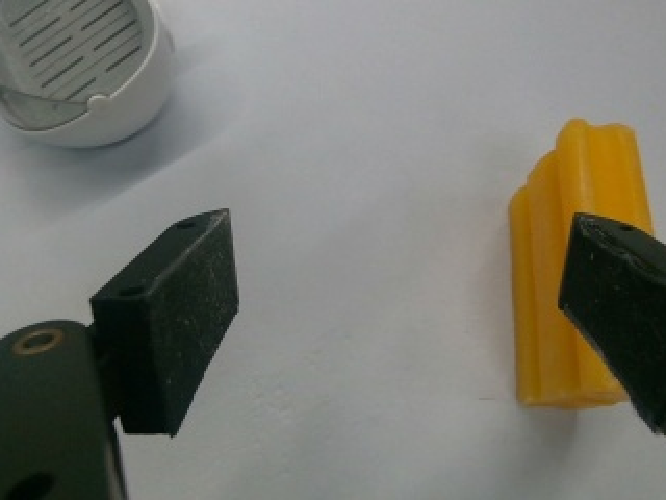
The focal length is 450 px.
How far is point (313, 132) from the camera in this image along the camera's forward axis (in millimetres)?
257

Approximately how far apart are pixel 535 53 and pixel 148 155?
0.245 meters

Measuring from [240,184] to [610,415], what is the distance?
21.2 centimetres

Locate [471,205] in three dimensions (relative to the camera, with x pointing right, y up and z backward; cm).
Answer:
(7.5, 2.4, -23.8)

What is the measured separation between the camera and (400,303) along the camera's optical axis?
21.6 cm

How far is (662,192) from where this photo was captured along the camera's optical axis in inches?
9.47

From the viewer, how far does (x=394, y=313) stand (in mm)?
214

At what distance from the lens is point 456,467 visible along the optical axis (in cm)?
18.6

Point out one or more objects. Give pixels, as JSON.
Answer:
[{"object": "block", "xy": [573, 251]}]

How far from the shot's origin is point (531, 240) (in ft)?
0.664

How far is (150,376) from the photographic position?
0.248 ft

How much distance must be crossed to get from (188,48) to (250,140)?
8.0 cm

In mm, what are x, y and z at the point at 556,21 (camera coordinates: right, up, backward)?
(152, 155, -294)

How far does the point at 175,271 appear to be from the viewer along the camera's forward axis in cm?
8.2

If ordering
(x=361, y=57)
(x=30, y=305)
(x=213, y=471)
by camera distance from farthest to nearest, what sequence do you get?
(x=361, y=57), (x=30, y=305), (x=213, y=471)

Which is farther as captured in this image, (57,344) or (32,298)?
(32,298)

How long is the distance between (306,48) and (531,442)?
0.824 feet

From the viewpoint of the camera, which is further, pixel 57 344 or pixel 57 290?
pixel 57 290
